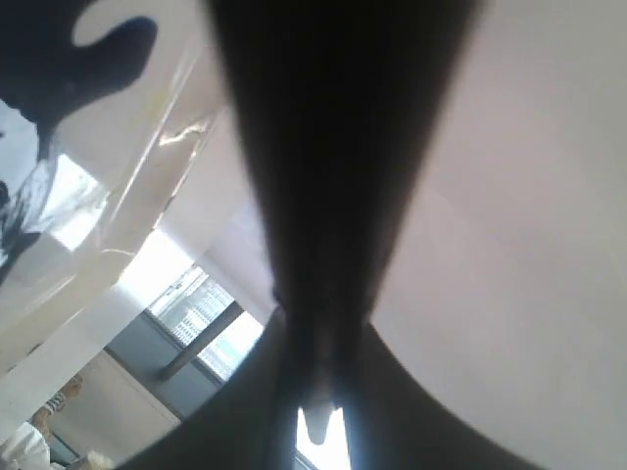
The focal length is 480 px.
- How much distance separates the camera from the spot at pixel <625, 207>? I need it in inches.
- It's roughly 16.4 inches from the lens.
- Okay, the spot at pixel <182, 430> versus the spot at pixel <585, 324>: which one's closer to the camera?
- The spot at pixel <182, 430> is closer.
- How far off is the spot at pixel <220, 392> from whoever took this picture? I need it in inches.
- 2.9 inches from the camera.
- what is distance of the spot at pixel <405, 452> to the camera
I need it in inches.
- That's 2.4 inches.
- Looking at this photo, what's the depth of the spot at pixel <586, 291>? I need it in inches.
- About 18.7 inches from the camera.
- What's the range from the camera to the spot at pixel <366, 434>? I need it in inches.
- I'd say 2.5 inches.
- What's the length of the vector from the spot at pixel <182, 430> to the spot at pixel <585, 324>? I need it in inches.
- Around 20.7 inches, point to point.
